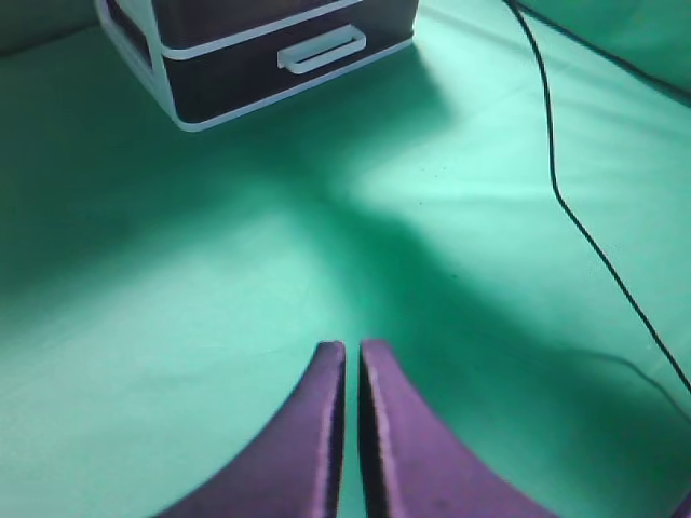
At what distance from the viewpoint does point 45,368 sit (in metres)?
0.43

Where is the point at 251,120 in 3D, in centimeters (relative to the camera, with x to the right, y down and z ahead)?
(-10.9, -14.0, 61.3)

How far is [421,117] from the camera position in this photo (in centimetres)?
64.1

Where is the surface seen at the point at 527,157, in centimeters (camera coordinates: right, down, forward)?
(21.0, -9.8, 61.6)

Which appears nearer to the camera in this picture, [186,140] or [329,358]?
[329,358]

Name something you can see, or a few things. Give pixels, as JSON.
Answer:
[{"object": "black cable", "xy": [554, 181]}]

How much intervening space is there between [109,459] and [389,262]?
28.4cm

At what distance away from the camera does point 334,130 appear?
0.62 m

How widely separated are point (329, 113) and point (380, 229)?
0.579ft

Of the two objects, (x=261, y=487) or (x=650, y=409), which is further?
(x=650, y=409)

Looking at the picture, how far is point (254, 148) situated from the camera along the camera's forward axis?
58.7 centimetres

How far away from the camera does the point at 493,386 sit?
45.1cm

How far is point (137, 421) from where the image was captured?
410mm

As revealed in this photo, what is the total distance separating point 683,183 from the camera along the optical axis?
2.010 feet

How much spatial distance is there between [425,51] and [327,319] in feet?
1.40

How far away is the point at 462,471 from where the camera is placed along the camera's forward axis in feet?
0.23

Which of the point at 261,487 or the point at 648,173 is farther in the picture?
the point at 648,173

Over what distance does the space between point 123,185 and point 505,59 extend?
513mm
